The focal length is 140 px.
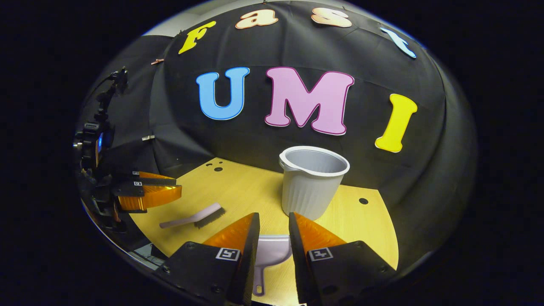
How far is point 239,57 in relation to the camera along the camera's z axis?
18.36 inches

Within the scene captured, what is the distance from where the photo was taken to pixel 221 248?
0.218ft

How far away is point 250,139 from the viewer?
0.726m

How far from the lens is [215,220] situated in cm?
42.2

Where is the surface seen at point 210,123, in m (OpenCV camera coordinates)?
(-0.389, -0.229, 0.759)

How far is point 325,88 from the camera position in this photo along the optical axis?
0.438 metres

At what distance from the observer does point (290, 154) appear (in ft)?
1.635

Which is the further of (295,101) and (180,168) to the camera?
(180,168)

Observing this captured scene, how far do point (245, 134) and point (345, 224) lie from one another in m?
0.680

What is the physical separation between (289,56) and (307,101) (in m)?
0.237

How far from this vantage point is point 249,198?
1.881ft

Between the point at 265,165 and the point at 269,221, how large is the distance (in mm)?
422

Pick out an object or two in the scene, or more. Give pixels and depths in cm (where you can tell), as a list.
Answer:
- dustpan (272,250)
- broom (193,218): 35.0 cm

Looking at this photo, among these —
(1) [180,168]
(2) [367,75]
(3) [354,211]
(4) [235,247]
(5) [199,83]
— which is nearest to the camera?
(4) [235,247]

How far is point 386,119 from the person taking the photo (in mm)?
396

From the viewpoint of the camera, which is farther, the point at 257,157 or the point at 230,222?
the point at 257,157

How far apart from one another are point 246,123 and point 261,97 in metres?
0.182

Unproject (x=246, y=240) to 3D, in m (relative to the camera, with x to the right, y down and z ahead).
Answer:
(-0.021, 0.076, 0.087)
